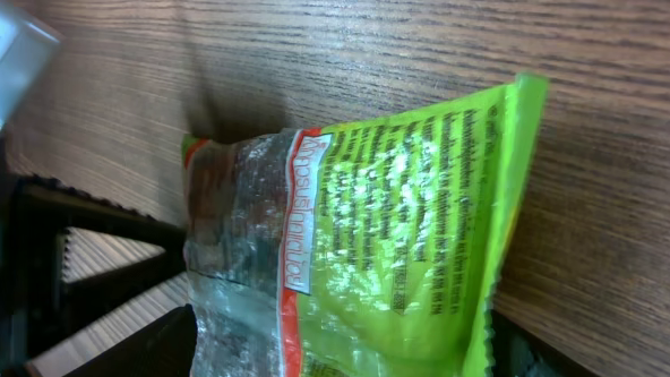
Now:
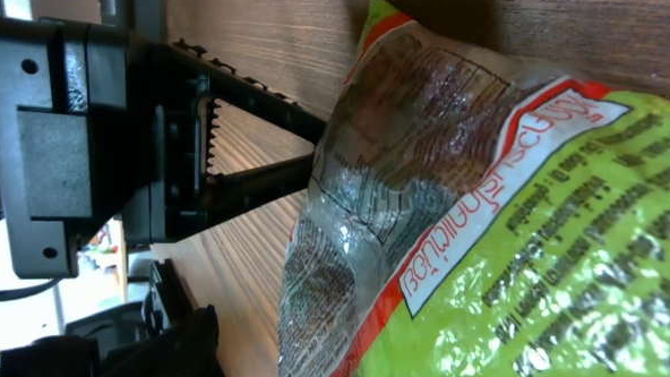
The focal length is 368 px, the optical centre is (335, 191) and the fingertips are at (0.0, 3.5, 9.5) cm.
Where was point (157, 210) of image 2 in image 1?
[19, 334]
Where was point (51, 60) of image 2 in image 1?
out of view
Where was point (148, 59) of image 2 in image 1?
[13, 214]
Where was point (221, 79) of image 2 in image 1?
[81, 213]
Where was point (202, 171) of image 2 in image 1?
[60, 290]
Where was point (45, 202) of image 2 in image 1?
out of view
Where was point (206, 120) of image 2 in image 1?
[63, 245]
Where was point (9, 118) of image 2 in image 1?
out of view
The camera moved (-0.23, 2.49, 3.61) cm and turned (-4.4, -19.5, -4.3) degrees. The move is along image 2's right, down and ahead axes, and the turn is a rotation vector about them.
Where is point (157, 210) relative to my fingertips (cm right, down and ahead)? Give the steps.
In image 1: (19, 334)
Lens distortion: small
Corrected for the turn = (19, 334) rotated by (4.4, 19.5, 4.3) degrees = (190, 264)
Parallax in y = 264 - 210 = 54 px
Pixels from centre = 264 - 191 = 73 px
Depth = (focal length * move down - pixels from centre * move ahead) / parallax = (368 * 2.49 - 73 * 3.61) / 54 = (916.32 - 263.53) / 54 = 652.79 / 54 = 12.1 cm
Right of the camera = (x - centre x) * depth / focal length = (157 - 335) * 12.1 / 368 = -5.9 cm
Down from the camera = (y - centre y) * depth / focal length = (210 - 191) * 12.1 / 368 = 0.6 cm
Offset = (right, down, depth) - fingertips = (-5.9, 0.6, 12.1) - (0.0, 3.5, 9.5) = (-5.9, -2.9, 2.6) cm
Is that point where the fingertips would close? no
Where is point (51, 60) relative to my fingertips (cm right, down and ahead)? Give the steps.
In image 1: out of view, so can't triangulate
Depth: about 8.0 cm
Right of the camera = (x - centre x) * depth / focal length = (51 - 335) * 8.0 / 368 = -6.2 cm
Down from the camera = (y - centre y) * depth / focal length = (60 - 191) * 8.0 / 368 = -2.8 cm
Offset = (right, down, depth) - fingertips = (-6.2, -2.8, 8.0) - (0.0, 3.5, 9.5) = (-6.2, -6.3, -1.5) cm
Is that point where the fingertips would close? no
